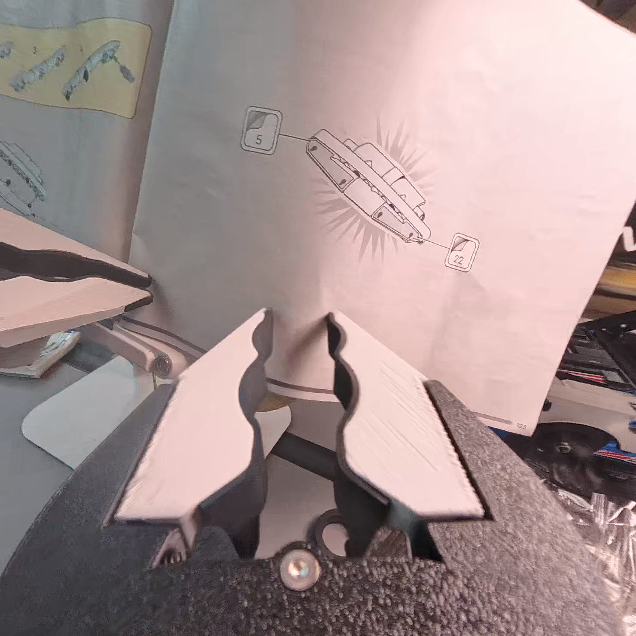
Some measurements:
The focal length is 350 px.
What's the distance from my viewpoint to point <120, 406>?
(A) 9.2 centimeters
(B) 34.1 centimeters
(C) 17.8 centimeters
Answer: B
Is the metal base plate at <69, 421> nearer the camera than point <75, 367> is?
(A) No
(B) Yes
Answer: B
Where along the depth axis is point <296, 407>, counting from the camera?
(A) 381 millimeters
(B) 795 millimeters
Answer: A
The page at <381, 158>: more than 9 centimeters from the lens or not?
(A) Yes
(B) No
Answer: A
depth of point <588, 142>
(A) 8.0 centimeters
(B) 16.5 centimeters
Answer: B
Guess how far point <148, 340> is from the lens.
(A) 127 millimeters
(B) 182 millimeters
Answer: B
